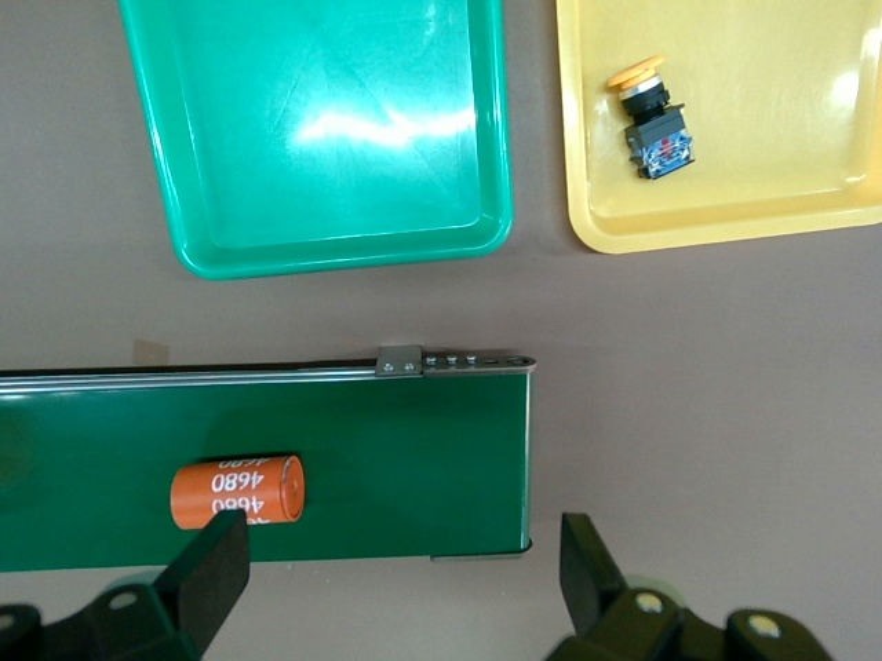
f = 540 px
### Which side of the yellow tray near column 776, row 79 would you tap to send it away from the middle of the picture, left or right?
Left.

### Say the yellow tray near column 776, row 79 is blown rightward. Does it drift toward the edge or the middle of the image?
The edge.

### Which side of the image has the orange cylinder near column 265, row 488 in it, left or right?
Left.

